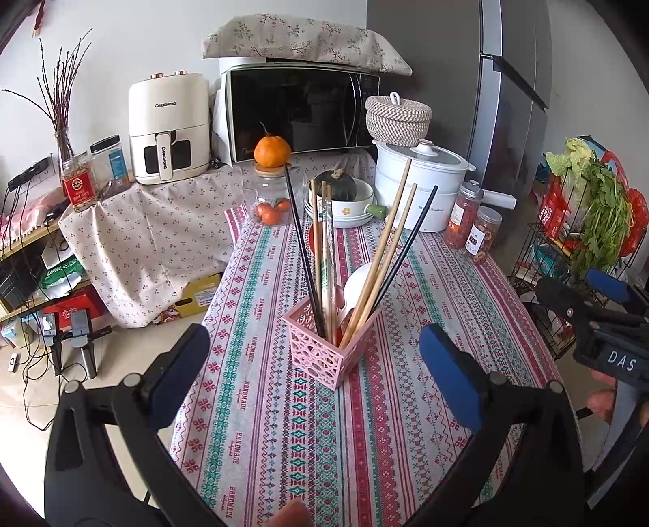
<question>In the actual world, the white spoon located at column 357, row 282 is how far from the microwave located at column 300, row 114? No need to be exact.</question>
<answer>Somewhere around 52cm.</answer>
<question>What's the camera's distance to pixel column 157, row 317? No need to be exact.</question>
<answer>It's 66cm away.</answer>
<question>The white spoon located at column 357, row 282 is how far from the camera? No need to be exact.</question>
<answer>Roughly 26cm.</answer>
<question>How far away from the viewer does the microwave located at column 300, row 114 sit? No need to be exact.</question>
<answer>The depth is 58cm.</answer>
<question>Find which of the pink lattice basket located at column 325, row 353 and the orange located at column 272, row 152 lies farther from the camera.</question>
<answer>The orange, I'd say.</answer>
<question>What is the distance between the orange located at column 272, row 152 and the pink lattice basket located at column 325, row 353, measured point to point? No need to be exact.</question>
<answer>I get 41cm.</answer>
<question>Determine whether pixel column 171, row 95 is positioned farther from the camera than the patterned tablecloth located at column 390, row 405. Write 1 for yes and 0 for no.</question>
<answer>1</answer>
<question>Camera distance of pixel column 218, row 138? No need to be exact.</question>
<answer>It's 59cm away.</answer>
